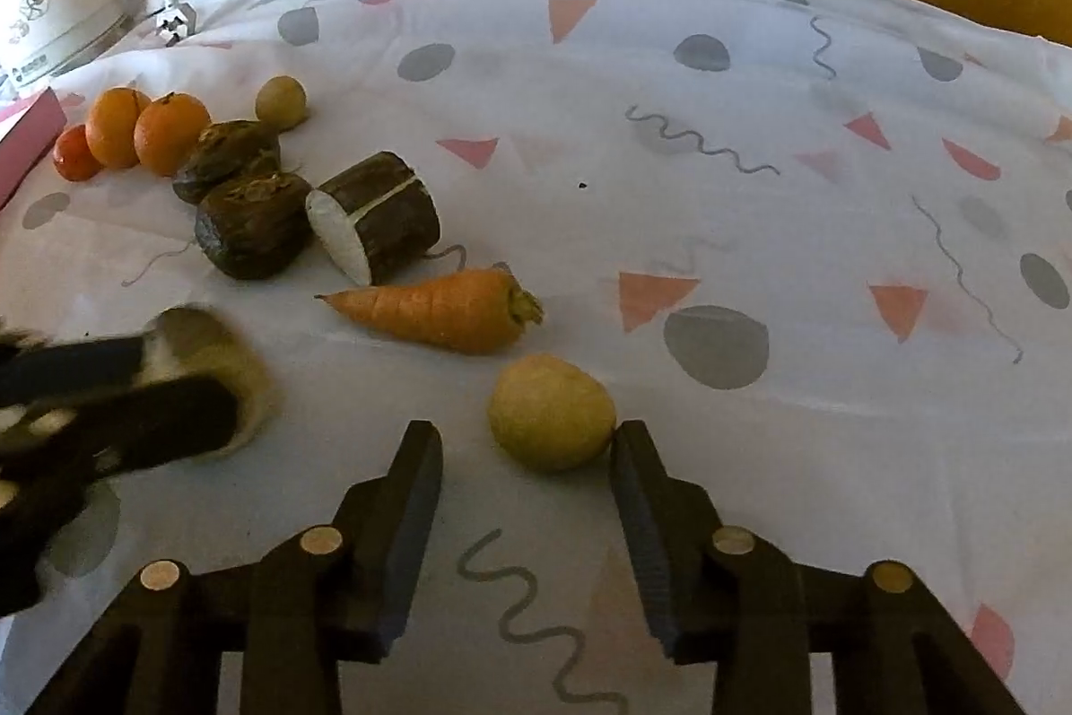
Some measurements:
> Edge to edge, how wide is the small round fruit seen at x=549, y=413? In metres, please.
Roughly 0.027 m.
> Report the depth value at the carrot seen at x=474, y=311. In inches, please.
Close to 5.3 in.
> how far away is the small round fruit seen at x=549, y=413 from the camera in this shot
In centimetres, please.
Estimated at 11.1 cm.
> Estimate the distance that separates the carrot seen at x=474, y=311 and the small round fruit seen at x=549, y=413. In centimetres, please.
They're about 3.5 cm apart.
